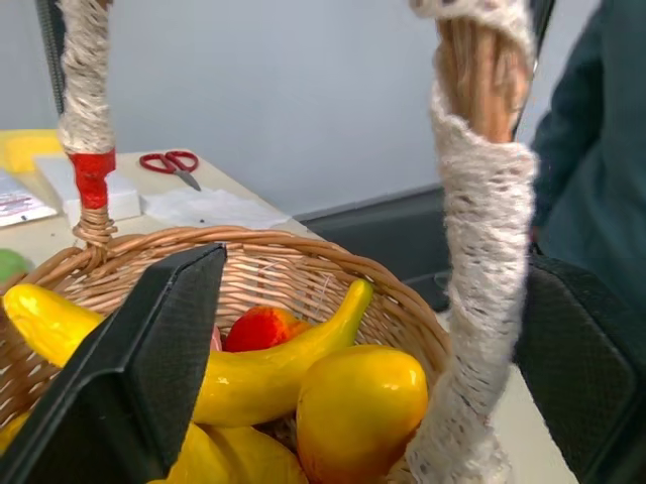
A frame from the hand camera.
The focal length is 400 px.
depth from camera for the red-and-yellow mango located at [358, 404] 15.3 cm
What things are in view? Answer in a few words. Wicker basket, fake fruit, scissors, table, person, gripper fingers
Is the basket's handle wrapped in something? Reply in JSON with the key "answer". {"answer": "yes"}
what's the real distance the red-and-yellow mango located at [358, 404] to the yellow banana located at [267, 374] 5.7 cm
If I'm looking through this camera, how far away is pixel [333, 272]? 26.8 cm
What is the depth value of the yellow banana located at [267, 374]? 19.4 cm
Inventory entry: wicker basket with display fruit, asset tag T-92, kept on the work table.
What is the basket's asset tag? T-92
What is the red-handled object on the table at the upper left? A pair of scissors
